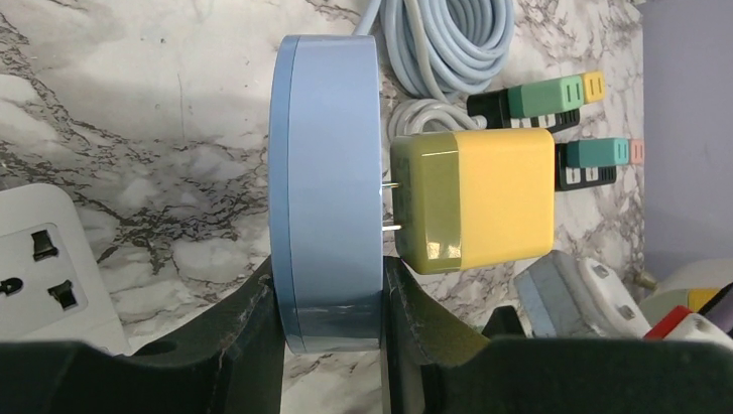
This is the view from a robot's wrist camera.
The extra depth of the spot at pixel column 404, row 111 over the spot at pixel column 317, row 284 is 19 cm.
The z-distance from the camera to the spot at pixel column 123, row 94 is 19 cm.
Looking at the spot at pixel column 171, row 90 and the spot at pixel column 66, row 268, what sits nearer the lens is the spot at pixel column 66, row 268.
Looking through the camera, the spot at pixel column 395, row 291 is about 11 cm away.
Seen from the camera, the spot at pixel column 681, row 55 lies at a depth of 71 cm.
